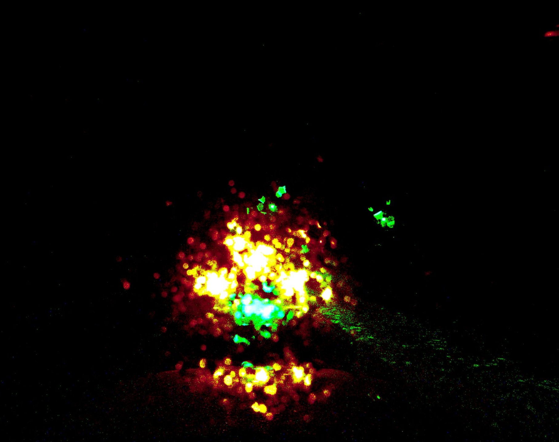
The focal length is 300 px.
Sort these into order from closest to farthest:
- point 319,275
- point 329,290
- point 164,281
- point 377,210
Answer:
point 329,290 < point 319,275 < point 164,281 < point 377,210

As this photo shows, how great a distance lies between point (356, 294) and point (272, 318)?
596cm

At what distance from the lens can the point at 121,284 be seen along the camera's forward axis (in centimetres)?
1587

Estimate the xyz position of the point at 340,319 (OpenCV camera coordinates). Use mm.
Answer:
(1316, 2089, 6393)

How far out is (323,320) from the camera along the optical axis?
6.68m

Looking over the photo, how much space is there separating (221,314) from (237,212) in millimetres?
46178

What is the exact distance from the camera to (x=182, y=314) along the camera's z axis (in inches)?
289

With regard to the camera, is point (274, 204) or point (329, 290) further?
point (274, 204)

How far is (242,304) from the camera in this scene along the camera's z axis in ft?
15.7

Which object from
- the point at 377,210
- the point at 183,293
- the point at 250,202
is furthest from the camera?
the point at 250,202

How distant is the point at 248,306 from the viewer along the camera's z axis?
15.7ft

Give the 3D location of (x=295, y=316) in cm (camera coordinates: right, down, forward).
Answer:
(26, 157, 489)

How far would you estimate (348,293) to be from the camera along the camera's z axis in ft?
33.4

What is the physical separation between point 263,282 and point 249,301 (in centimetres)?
41

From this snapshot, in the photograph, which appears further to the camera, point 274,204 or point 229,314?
point 274,204

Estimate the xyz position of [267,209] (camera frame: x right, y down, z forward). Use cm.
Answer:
(-213, -186, 5012)

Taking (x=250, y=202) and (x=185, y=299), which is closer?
(x=185, y=299)

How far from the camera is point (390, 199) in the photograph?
17134mm

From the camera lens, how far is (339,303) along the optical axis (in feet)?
26.9

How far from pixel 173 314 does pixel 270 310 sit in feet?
12.6

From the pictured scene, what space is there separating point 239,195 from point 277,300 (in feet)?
160

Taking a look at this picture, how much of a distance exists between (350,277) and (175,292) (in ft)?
24.6

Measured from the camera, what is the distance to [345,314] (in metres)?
6.91
